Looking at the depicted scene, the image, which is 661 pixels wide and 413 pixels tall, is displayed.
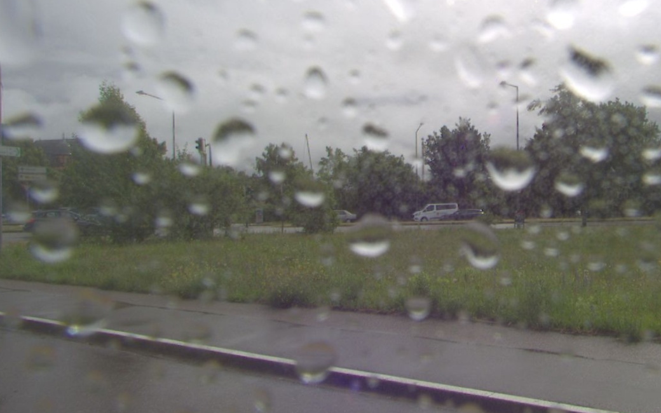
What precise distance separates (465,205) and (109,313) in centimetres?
6666

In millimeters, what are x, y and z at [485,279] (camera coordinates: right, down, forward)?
(2739, 1245, 10746)

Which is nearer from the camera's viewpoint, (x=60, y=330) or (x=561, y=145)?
(x=60, y=330)

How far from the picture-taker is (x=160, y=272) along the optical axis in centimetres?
1219

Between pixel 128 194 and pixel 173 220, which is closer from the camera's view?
pixel 128 194

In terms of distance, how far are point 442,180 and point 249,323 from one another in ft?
202

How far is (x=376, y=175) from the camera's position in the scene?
65969 mm

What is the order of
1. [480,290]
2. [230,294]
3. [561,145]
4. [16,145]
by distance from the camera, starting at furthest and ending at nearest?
1. [561,145]
2. [16,145]
3. [230,294]
4. [480,290]

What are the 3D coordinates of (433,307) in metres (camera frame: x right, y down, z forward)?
(1.34, 1.27, 8.03)

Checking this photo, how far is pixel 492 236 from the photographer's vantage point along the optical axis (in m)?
28.0

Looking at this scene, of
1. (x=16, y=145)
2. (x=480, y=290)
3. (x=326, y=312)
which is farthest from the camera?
(x=16, y=145)

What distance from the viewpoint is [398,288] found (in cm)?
972

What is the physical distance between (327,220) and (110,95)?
11.0 meters

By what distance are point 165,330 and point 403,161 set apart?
59.2 m

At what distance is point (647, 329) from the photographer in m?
6.25

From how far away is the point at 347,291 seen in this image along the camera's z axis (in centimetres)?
923

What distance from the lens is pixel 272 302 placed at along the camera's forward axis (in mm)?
9492

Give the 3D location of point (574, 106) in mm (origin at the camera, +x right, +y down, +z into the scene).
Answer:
(17395, -6900, 42733)

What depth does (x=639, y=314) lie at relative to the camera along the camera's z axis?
6540mm

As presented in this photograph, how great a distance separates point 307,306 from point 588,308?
3985mm

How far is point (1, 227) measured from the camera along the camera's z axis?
46.5m

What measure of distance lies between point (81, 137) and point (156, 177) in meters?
3.03

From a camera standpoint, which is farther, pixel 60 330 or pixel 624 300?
pixel 60 330
